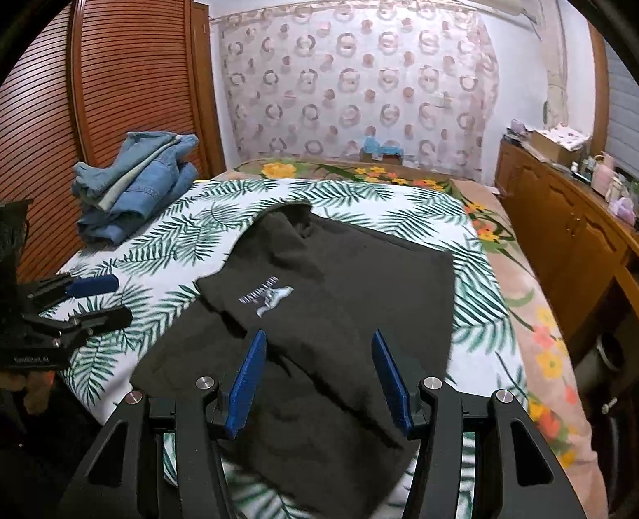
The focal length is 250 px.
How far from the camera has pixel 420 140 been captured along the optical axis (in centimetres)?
177.1

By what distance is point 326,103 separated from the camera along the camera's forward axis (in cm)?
180.2

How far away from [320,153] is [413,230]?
6.381 feet

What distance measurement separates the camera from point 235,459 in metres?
0.13

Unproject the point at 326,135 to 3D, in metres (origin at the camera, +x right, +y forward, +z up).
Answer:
(0.060, 1.970, 1.037)

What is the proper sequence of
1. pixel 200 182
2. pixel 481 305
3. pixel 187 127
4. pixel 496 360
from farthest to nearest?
pixel 187 127 → pixel 200 182 → pixel 481 305 → pixel 496 360

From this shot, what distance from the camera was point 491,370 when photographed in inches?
6.94

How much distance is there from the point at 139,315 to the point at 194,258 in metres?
0.11

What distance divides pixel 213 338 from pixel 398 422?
18.3 cm

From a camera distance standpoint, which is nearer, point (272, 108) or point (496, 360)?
point (496, 360)

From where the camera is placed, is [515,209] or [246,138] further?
[246,138]

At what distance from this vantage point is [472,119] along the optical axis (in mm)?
1505

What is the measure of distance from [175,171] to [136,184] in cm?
9.7

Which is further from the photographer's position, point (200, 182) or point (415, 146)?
point (415, 146)

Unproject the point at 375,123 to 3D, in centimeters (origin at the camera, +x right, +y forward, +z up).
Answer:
(45.0, 181.3, 109.0)

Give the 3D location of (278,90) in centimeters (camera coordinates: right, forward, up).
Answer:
(-34.1, 179.8, 142.4)

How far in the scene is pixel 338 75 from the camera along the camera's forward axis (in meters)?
1.64

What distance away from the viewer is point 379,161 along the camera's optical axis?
1774 mm

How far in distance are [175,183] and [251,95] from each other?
192.4cm

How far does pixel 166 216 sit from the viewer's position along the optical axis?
444 mm

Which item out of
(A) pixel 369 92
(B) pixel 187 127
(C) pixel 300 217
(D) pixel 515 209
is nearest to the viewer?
(C) pixel 300 217

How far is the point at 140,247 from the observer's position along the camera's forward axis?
361 millimetres

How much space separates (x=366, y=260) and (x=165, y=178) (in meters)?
0.41
